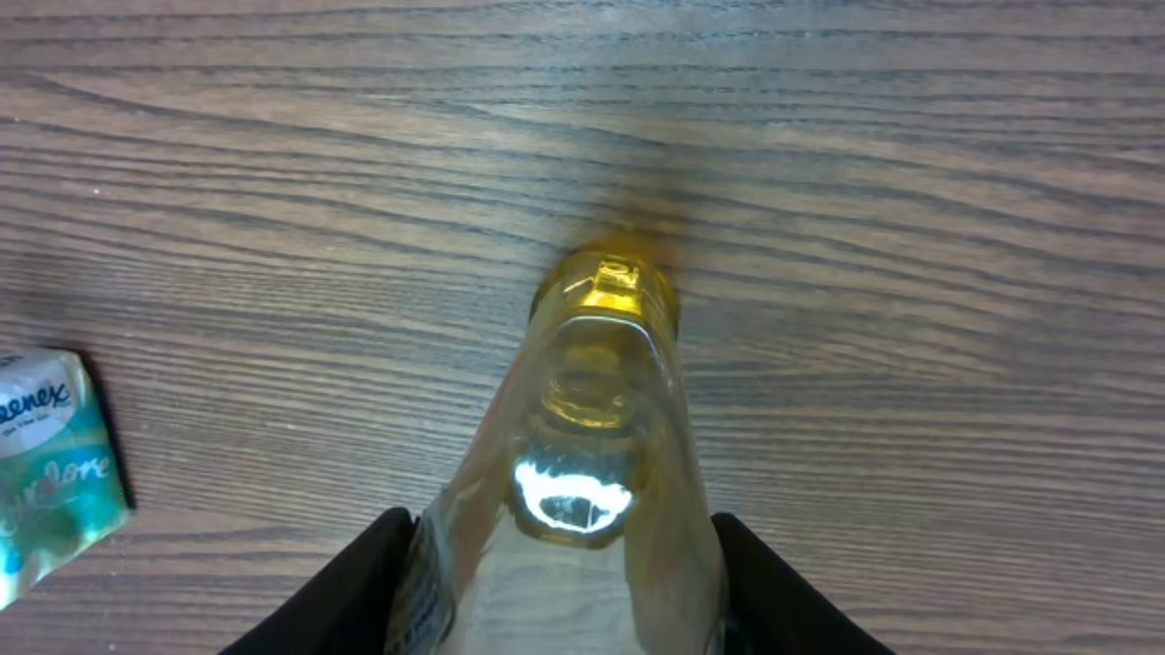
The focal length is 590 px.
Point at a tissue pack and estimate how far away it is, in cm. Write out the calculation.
Pixel: (44, 463)
Edges: (67, 350), (67, 563)
Span in the image = 563 - 350 = 213 px
Real span: about 7.7 cm
Depth = focal length * real span / span in the image = 590 * 7.7 / 213 = 21.3 cm
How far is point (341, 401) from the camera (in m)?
0.21
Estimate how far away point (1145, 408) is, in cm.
18.2
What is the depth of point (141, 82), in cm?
18.0
